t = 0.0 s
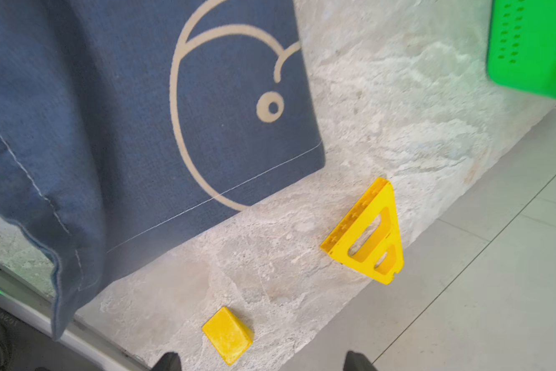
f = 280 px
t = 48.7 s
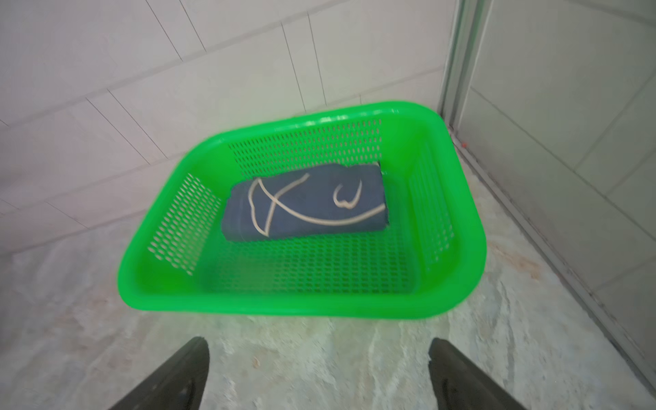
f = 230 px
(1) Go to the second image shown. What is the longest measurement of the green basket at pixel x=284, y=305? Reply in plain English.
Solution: The span of the green basket at pixel x=284, y=305 along its longest direction is 38.4 cm.
